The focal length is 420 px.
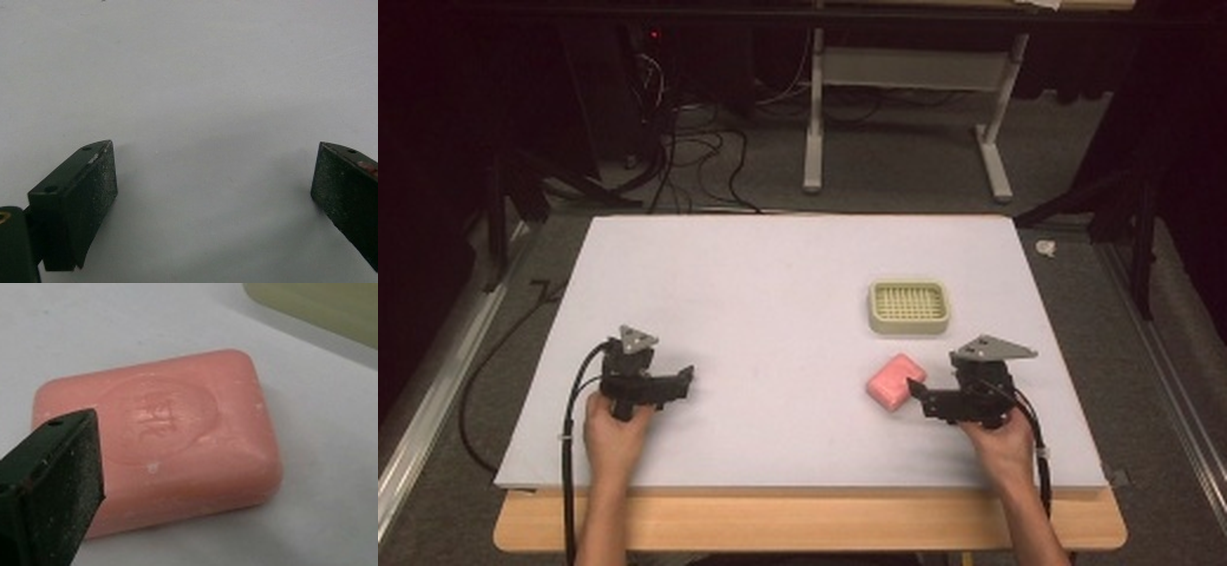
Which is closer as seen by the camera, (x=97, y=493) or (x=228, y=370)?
(x=97, y=493)

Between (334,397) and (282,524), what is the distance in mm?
58

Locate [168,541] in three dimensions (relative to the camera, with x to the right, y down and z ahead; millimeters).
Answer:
(-6, 39, 140)

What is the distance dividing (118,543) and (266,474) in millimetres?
56

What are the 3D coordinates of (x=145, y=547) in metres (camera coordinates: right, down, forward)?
(-0.014, 0.041, 0.140)

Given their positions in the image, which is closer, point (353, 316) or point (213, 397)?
point (213, 397)

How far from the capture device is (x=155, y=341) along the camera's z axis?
0.626 ft

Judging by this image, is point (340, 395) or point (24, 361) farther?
point (24, 361)

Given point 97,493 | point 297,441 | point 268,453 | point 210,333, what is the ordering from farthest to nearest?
point 210,333 > point 297,441 > point 268,453 > point 97,493

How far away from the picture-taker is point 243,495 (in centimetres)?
12.8

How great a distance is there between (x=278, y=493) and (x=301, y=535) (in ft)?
0.05

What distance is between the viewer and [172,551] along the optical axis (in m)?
0.14

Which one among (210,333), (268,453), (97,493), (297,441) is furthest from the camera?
(210,333)

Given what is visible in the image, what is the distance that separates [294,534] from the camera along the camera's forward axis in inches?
5.38

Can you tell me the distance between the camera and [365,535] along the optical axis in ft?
0.44

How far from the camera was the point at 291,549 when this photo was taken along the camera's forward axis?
0.13 m

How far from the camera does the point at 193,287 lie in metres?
0.21

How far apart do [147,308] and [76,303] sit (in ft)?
0.12

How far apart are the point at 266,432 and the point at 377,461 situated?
0.05 m

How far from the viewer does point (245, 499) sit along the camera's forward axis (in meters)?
0.13

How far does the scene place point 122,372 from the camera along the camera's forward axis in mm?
145

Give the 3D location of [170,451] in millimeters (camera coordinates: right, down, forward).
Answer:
(-5, 8, 126)

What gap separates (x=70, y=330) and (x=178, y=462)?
107 mm
